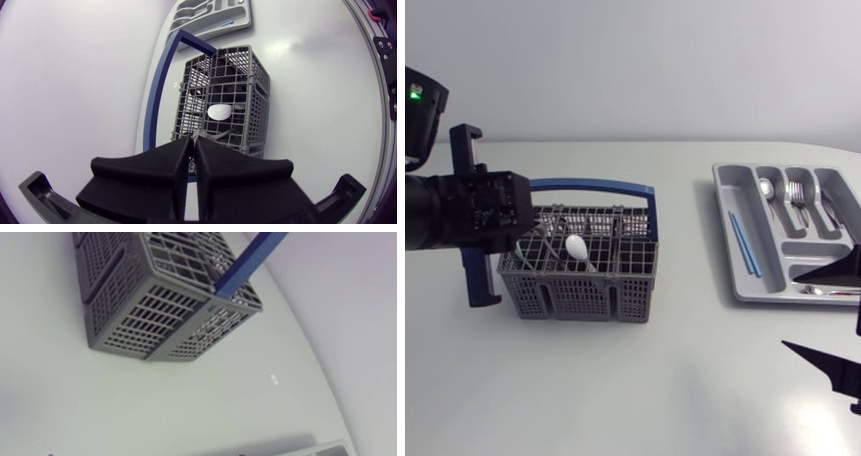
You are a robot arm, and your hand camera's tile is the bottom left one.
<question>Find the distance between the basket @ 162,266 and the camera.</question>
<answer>About 0.253 m from the camera.</answer>
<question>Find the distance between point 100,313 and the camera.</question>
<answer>About 0.299 m from the camera.</answer>
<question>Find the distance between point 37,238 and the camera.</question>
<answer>About 0.346 m from the camera.</answer>
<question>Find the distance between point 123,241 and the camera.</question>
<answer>About 0.284 m from the camera.</answer>
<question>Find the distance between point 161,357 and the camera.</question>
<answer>About 0.347 m from the camera.</answer>
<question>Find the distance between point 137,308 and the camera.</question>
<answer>About 0.270 m from the camera.</answer>
